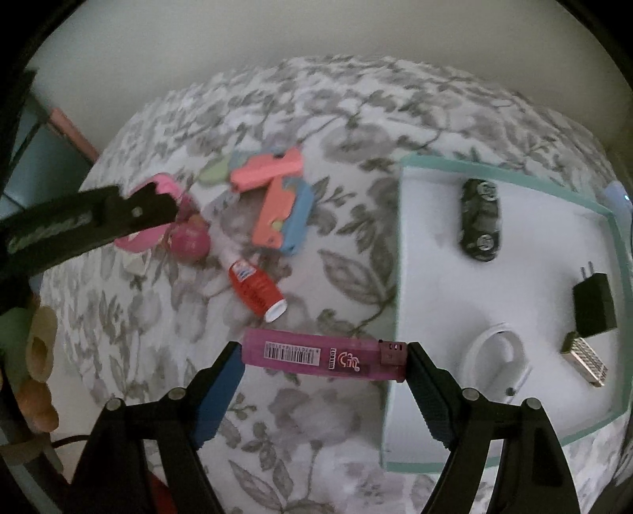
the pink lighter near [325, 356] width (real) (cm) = 2
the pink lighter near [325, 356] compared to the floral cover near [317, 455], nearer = pink lighter
